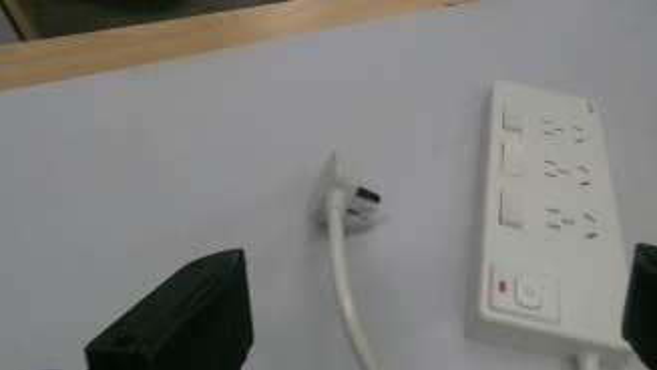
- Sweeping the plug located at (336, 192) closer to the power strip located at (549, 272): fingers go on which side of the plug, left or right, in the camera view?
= left
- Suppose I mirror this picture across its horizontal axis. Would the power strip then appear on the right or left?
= right
